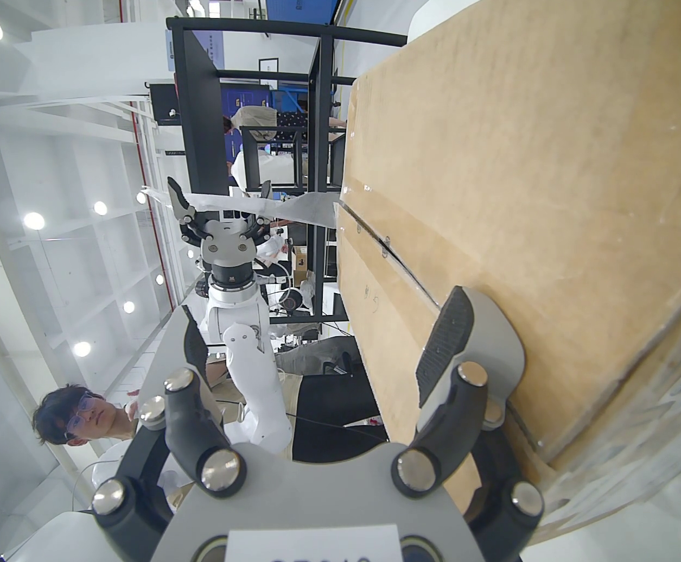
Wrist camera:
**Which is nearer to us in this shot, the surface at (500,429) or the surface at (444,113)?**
The surface at (500,429) is the nearer one.

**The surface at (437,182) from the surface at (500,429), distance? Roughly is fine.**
About 10 centimeters apart.

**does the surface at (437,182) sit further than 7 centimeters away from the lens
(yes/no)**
yes

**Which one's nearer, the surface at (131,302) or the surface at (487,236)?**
The closer one is the surface at (487,236).

